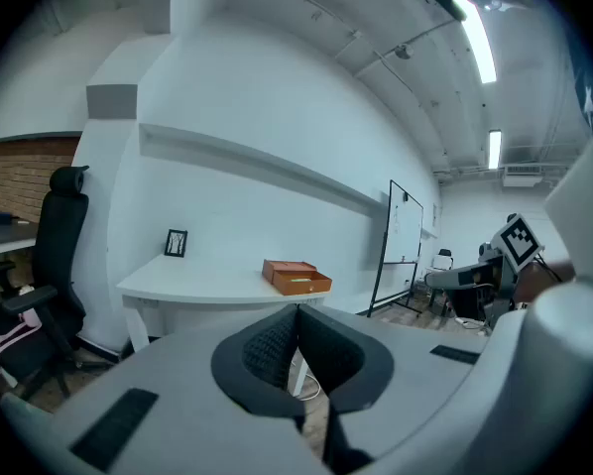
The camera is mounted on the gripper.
The point at (370, 256) lies at roughly 2.0 m from the camera.
From the lens, the point at (188, 255) is about 0.9 m away.
The depth of the point at (301, 197) is 1.4 m.
The camera sees the point at (341, 135) at a depth of 1.3 m.
The depth at the point at (391, 125) is 1.9 m.
The estimated depth of the point at (267, 239) from the camera is 1.2 m.
distance from the point at (301, 197) to the point at (199, 232) is roughly 0.9 m
